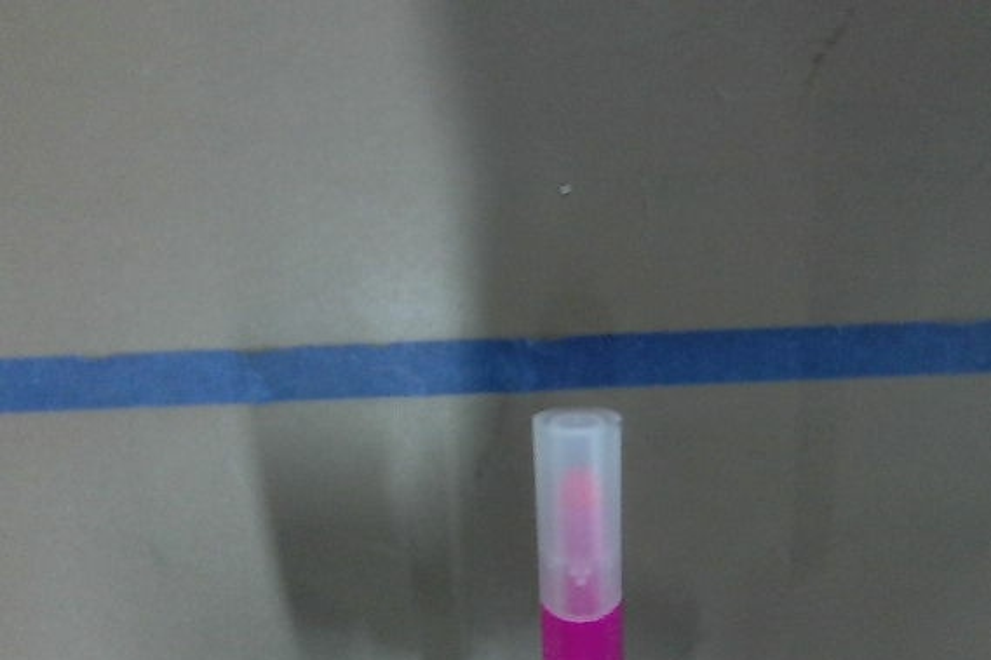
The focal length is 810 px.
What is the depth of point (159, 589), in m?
0.154
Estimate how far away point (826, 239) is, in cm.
14.2
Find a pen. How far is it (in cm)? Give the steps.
Position in the image: (575, 439)
Endpoints: (542, 623), (621, 622)
Span in pixels = √((621 − 542)² + (623 − 622)²) = 79 px
Actual span ≈ 1.5 cm
Depth = focal length × actual span ÷ span in pixels = 810 × 1.5 ÷ 79 = 15.4 cm
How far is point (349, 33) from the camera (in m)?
0.130
